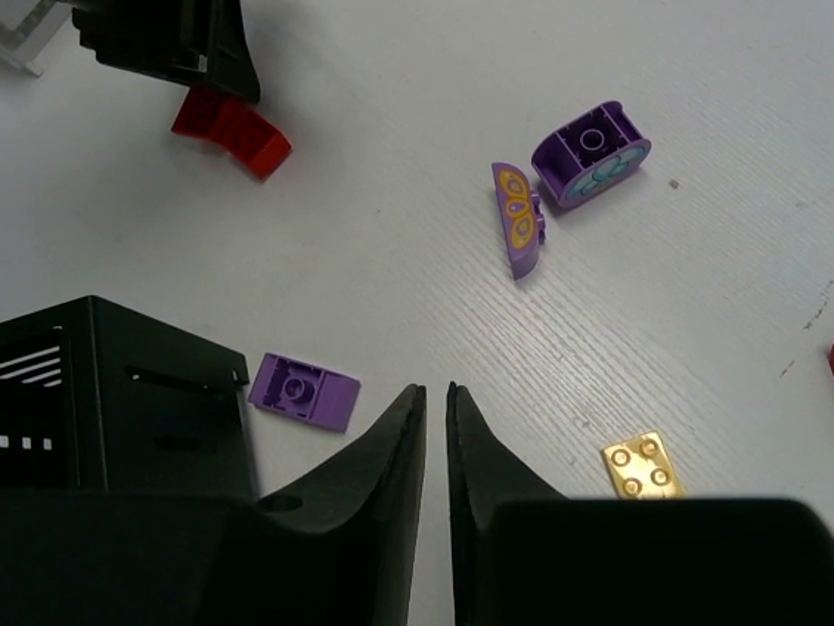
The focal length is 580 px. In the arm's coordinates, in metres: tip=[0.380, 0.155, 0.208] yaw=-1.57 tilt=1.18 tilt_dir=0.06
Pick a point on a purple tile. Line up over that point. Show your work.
Purple tile: at (517, 201)
Where the gripper would land: (493, 458)
Offset right in the image ≈ 0.018 m
Offset up in the image ≈ 0.142 m
Image right, in the arm's axes = (cos(yaw), sin(yaw)) = (cos(-1.57), sin(-1.57)) = (0.001, -1.000)
Image up, in the arm's axes = (-sin(yaw), cos(yaw)) = (1.000, 0.001)
Move = offset right · image right + offset up · image up = 0.018 · (0.001, -1.000) + 0.142 · (1.000, 0.001) = (0.142, -0.018) m
Goal = tip + move = (0.380, 0.155) + (0.142, -0.018) = (0.522, 0.137) m
Length of the move = √(0.142² + (-0.018)²) = 0.143 m
Lined up to begin with (within 0.02 m)? 0.143 ≥ 0.02, so no
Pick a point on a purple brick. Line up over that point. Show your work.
Purple brick: at (291, 389)
Where the gripper would land: (493, 458)
Offset right in the image ≈ -0.119 m
Offset up in the image ≈ 0.039 m
Image right, in the arm's axes = (cos(yaw), sin(yaw)) = (cos(-1.57), sin(-1.57)) = (0.001, -1.000)
Image up, in the arm's axes = (-sin(yaw), cos(yaw)) = (1.000, 0.001)
Move = offset right · image right + offset up · image up = -0.119 · (0.001, -1.000) + 0.039 · (1.000, 0.001) = (0.039, 0.119) m
Goal = tip + move = (0.380, 0.155) + (0.039, 0.119) = (0.419, 0.274) m
Length of the move = √(0.039² + 0.119²) = 0.125 m
Lined up to begin with (within 0.02 m)? 0.125 ≥ 0.02, so no
